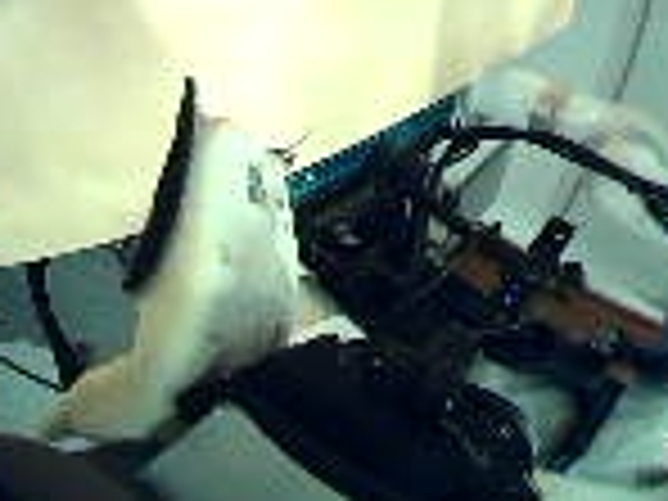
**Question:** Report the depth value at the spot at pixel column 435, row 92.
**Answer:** 0.374 m.

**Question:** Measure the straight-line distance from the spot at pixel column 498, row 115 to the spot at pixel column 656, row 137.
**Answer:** 0.239 m.

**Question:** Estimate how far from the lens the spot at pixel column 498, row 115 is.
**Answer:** 0.482 m.

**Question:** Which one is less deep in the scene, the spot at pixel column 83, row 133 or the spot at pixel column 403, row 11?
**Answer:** The spot at pixel column 83, row 133.

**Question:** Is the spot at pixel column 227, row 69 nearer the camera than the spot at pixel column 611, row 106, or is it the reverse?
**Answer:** The spot at pixel column 227, row 69.

